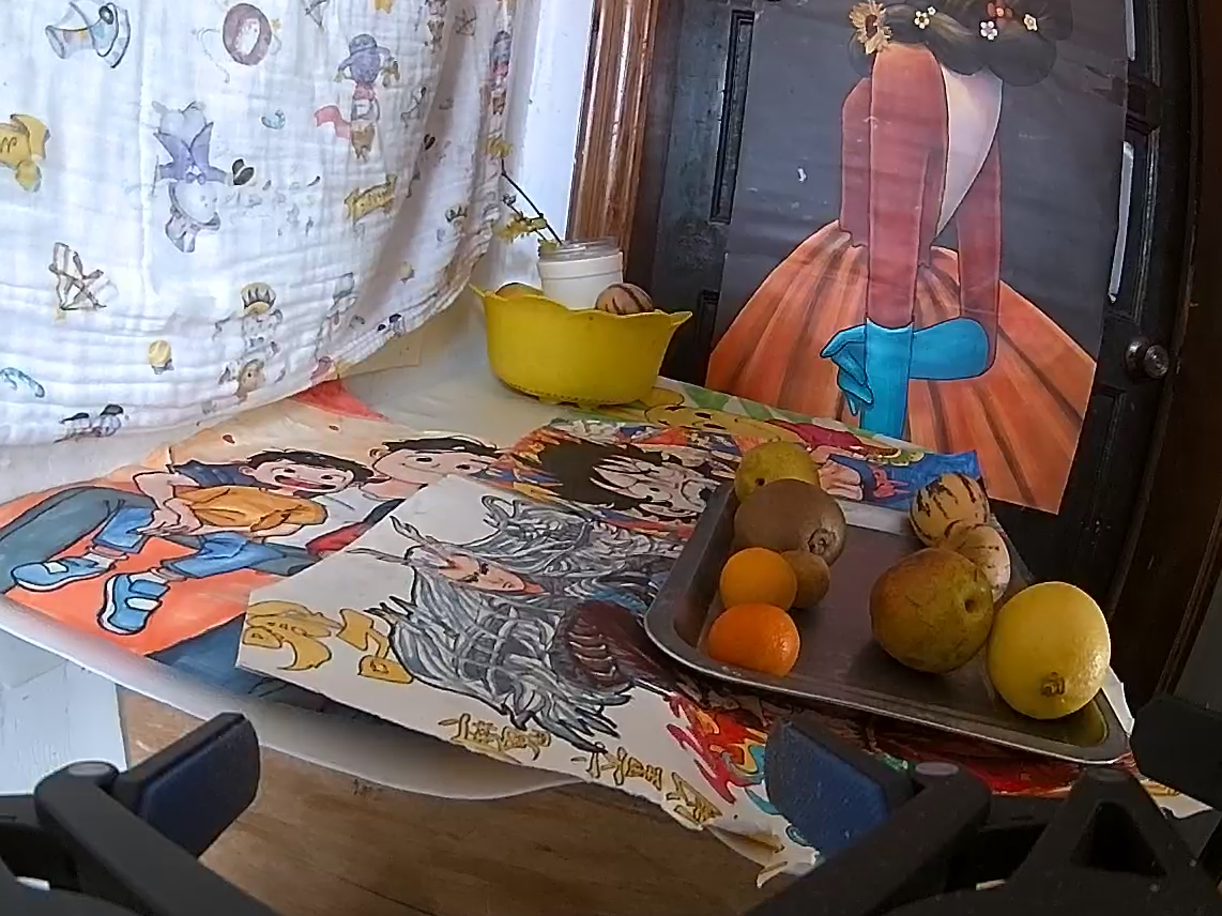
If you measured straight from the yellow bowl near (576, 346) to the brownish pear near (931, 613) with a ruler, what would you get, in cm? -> 47.1cm.
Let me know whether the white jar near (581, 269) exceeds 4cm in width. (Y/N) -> Y.
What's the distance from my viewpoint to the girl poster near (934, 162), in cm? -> 90.1cm.
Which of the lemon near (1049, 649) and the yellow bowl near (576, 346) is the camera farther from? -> The yellow bowl.
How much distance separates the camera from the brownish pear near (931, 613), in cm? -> 28.0cm.
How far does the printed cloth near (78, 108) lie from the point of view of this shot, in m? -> 0.260m.
